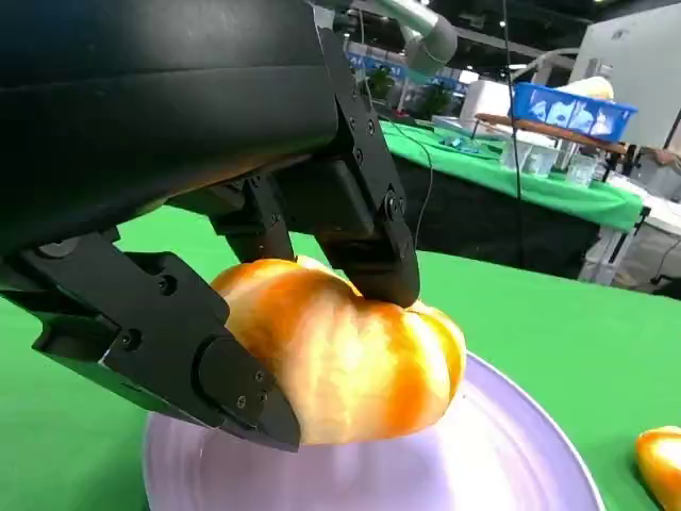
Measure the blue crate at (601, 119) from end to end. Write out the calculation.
Physical size ≈ 21.8 cm
Opposite edges: (514, 100), (625, 125)
Size in the image = √((625 − 514)² + (125 − 100)²) = 114 px
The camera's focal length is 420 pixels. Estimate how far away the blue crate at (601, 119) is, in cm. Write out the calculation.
Distance = focal length × physical size / size in the image = 420 × 21.8 / 114 = 80.3 cm
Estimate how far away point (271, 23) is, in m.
0.075
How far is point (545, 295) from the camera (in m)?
0.445
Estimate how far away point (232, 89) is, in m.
0.067
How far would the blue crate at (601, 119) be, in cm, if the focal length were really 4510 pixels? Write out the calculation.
Distance = focal length × physical size / size in the image = 4510 × 21.8 / 114 = 862.4 cm
